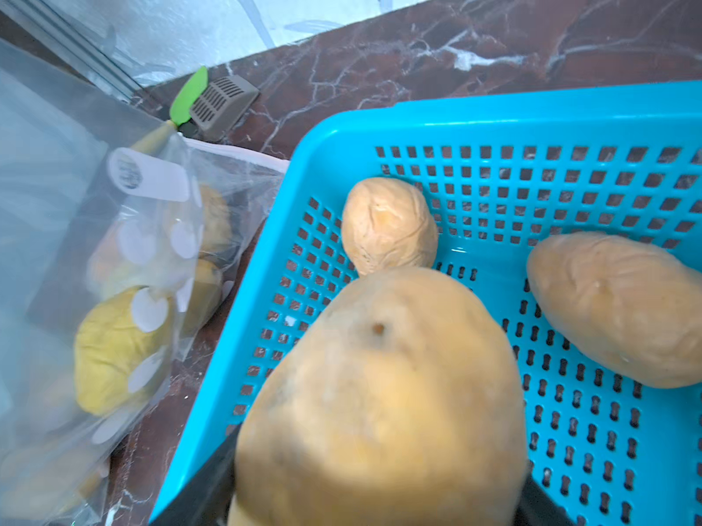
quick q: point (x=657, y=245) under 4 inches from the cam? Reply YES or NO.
NO
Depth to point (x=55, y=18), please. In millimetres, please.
537 millimetres
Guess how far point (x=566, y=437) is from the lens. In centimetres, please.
17.1 centimetres
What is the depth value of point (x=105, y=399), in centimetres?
20.5 centimetres
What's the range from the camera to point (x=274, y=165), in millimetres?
323 millimetres
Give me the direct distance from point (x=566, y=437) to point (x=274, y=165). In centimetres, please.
32.4 centimetres
